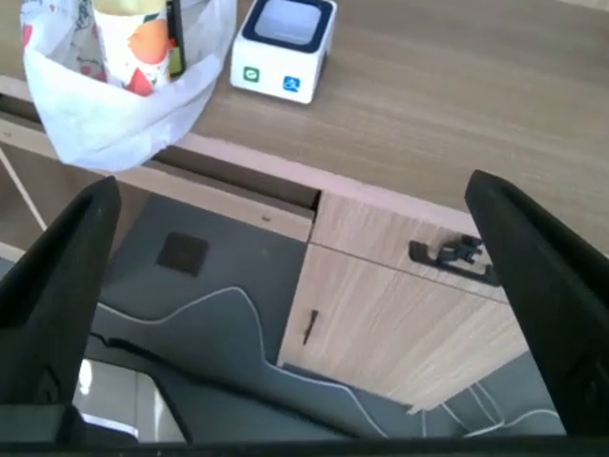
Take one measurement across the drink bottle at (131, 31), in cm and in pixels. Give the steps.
Real span ≈ 5.9 cm
Endpoints: (98, 35), (167, 27)
Apparent span = √((167 - 98)² + (35 - 27)²) = 69 px
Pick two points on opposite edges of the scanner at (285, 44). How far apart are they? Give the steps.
Real span ≈ 9.6 cm
Endpoints: (237, 32), (325, 54)
Apparent span = √((325 - 237)² + (54 - 32)²) = 91 px
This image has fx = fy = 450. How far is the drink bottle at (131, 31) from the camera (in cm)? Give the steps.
Distance = focal length · real span / apparent span = 450 · 5.9 / 69 = 38.5 cm
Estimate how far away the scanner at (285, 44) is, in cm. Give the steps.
Distance = focal length · real span / apparent span = 450 · 9.6 / 91 = 47.5 cm
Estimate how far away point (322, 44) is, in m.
0.465
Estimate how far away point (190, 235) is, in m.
1.212
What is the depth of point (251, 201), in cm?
54.1
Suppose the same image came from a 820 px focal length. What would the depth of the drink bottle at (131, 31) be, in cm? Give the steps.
Distance = focal length · real span / apparent span = 820 · 5.9 / 69 = 70.1 cm
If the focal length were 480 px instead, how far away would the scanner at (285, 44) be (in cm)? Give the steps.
Distance = focal length · real span / apparent span = 480 · 9.6 / 91 = 50.6 cm
